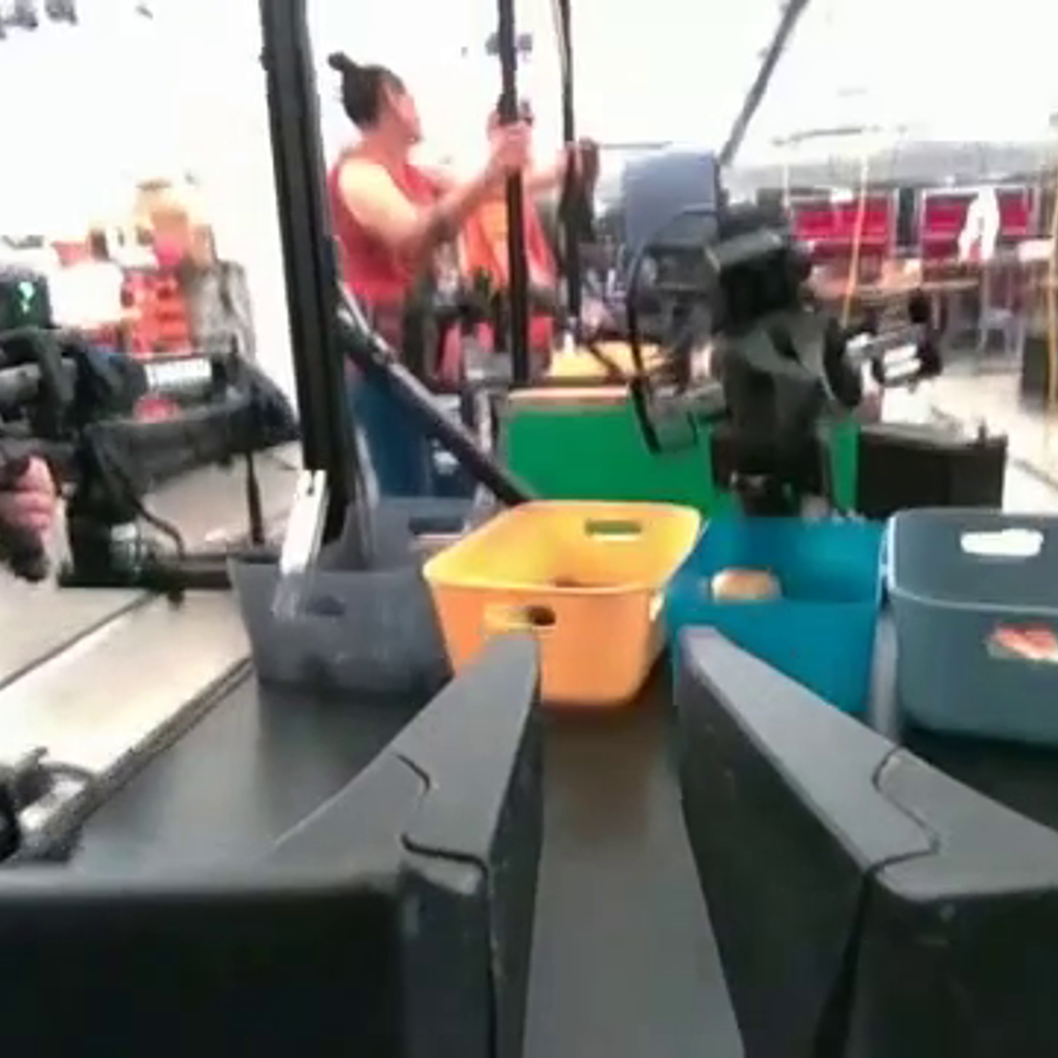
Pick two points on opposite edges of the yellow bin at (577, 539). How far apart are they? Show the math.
True span: about 13.5 cm
Edges: (432, 598), (658, 605)
Span in pixels = sqrt((658 - 432)^2 + (605 - 598)^2) = 226 px
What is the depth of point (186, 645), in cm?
71.7
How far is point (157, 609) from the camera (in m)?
0.802
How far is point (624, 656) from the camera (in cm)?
56.1
